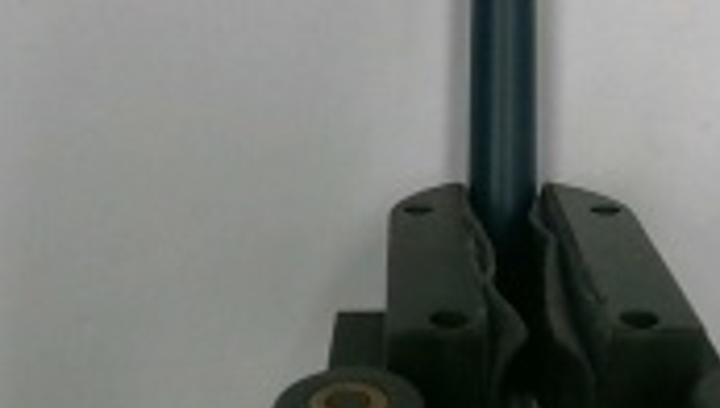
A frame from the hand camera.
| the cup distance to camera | no cup in this image |
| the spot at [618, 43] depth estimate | 10.5 centimetres |
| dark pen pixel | [505, 52] |
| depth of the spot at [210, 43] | 11.1 centimetres |
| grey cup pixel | not in view |
